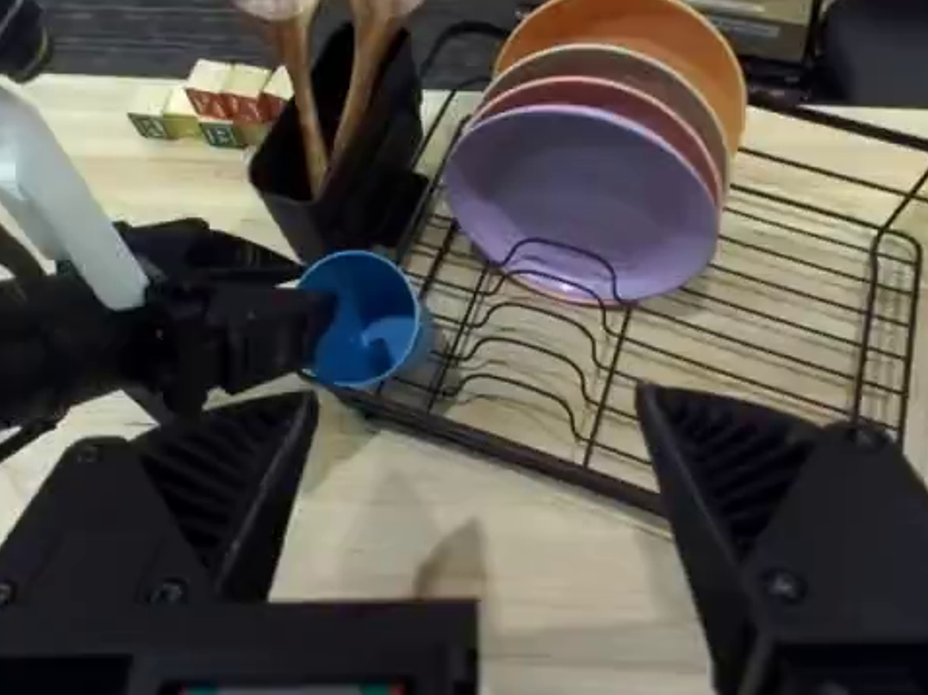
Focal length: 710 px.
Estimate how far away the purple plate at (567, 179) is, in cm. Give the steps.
Real size ≈ 17.1 cm
Opposite edges: (458, 145), (708, 262)
Size in the image = √((708 − 458)² + (262 − 145)²) = 276 px
Depth = focal length × real size / size in the image = 710 × 17.1 / 276 = 44.0 cm
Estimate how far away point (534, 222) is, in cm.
49.4
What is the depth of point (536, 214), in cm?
48.8
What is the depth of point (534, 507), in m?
0.467
